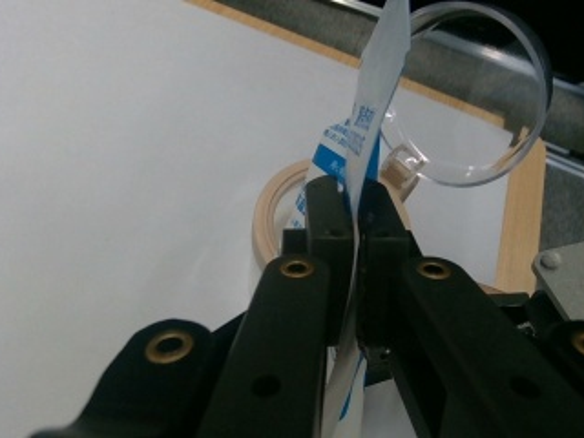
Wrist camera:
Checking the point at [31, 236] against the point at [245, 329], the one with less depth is the point at [245, 329].
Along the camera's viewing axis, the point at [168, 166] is 30.7 centimetres out.
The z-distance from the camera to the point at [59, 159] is 29.8 centimetres.
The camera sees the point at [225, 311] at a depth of 26.4 centimetres.
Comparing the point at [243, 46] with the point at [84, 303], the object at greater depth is the point at [243, 46].
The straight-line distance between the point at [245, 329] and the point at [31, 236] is 26.5 centimetres.
